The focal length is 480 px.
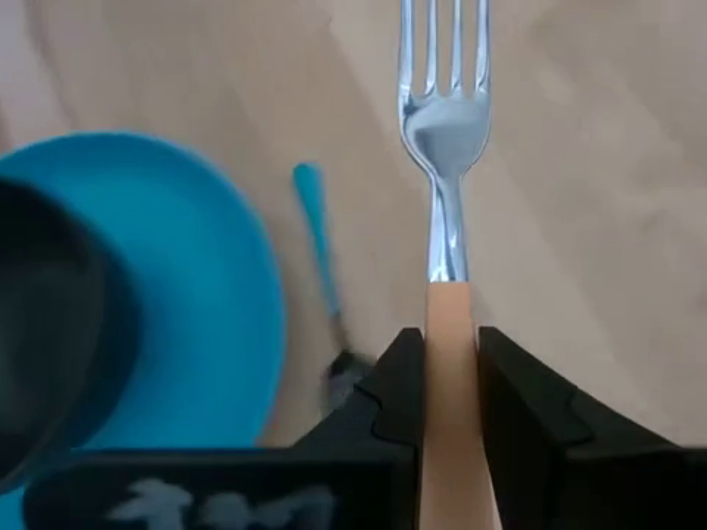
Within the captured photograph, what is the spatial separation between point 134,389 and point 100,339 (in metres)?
0.087

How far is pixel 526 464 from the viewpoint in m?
0.068

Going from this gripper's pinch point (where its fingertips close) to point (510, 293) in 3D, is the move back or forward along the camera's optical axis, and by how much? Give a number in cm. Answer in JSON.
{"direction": "forward", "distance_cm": 14.7}

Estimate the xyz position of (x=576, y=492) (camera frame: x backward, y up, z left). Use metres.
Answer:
(-0.053, -0.027, -0.026)

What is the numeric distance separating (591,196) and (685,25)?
5.05 inches

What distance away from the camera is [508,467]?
3.00 inches

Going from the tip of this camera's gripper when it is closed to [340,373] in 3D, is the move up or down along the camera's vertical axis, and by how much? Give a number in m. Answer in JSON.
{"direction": "down", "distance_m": 0.038}

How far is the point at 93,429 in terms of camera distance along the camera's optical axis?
0.229 meters

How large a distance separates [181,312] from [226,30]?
0.202 metres

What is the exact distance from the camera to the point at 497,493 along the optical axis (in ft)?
0.273

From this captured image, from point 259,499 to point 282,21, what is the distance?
1.170ft

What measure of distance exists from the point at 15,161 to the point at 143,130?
0.243 ft

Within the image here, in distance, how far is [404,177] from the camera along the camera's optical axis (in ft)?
0.939

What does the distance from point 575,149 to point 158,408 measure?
279mm

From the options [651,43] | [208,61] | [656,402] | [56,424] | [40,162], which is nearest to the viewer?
[56,424]

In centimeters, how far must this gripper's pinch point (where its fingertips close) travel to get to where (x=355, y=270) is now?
17.2

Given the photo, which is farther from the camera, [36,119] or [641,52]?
[36,119]

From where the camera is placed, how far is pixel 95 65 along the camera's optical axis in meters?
0.362

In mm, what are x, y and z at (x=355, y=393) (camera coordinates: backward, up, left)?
(-73, -20, -1)

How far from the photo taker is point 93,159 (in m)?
0.310

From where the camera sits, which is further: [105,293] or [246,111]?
[246,111]

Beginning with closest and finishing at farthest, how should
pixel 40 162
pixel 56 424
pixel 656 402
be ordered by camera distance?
pixel 56 424 → pixel 656 402 → pixel 40 162

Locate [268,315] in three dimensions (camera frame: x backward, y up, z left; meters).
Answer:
(-0.263, -0.027, 0.045)

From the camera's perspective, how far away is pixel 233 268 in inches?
11.15

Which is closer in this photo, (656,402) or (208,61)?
(656,402)

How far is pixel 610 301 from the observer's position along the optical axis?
9.49 inches

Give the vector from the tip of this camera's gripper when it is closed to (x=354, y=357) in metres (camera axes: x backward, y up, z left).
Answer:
(-0.155, -0.031, 0.021)
